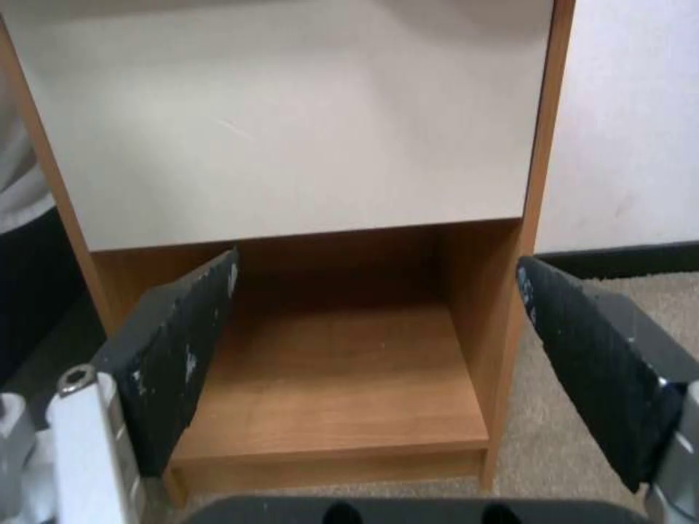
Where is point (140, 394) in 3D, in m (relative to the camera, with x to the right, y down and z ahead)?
(-0.043, 0.021, 0.073)

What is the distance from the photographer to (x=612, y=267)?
661 mm

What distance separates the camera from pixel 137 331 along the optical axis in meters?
0.082

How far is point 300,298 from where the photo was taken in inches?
22.88

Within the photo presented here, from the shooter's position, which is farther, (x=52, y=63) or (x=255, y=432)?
(x=255, y=432)

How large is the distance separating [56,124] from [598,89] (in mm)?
684

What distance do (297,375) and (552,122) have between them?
1.167 ft

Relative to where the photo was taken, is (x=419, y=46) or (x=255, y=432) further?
(x=255, y=432)

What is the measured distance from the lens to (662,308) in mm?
608

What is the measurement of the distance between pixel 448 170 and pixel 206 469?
14.56 inches

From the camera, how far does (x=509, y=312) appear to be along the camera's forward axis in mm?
326

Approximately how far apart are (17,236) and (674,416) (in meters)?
0.411

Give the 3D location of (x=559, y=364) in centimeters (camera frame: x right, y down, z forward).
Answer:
(5.7, 2.1, 9.4)

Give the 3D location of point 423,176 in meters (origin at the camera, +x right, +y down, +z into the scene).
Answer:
(0.058, -0.048, 0.269)

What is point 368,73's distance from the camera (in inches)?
9.50

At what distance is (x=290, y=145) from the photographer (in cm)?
26.0

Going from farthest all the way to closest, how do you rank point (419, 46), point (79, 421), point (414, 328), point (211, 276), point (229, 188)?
point (414, 328)
point (229, 188)
point (419, 46)
point (211, 276)
point (79, 421)

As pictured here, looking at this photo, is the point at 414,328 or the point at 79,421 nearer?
the point at 79,421

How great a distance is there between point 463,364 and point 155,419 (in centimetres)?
43.6

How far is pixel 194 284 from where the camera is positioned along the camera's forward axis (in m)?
0.097

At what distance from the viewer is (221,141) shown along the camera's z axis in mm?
259

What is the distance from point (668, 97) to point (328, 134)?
2.011ft

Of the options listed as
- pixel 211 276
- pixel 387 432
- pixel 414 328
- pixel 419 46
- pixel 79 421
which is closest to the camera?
pixel 79 421
